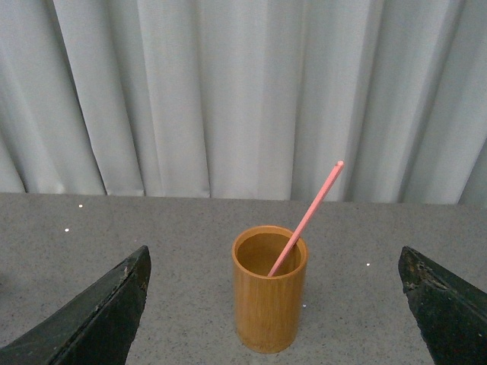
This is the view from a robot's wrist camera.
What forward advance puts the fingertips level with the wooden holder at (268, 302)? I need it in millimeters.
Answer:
About 126 millimeters
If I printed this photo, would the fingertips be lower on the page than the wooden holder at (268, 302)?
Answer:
No
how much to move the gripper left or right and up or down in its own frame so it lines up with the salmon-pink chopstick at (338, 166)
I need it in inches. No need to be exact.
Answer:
Right: 3 inches / down: 3 inches
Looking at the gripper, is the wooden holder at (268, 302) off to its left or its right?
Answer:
Right
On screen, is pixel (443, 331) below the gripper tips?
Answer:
Yes
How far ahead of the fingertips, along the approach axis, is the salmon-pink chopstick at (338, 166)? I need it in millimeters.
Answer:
About 201 millimeters
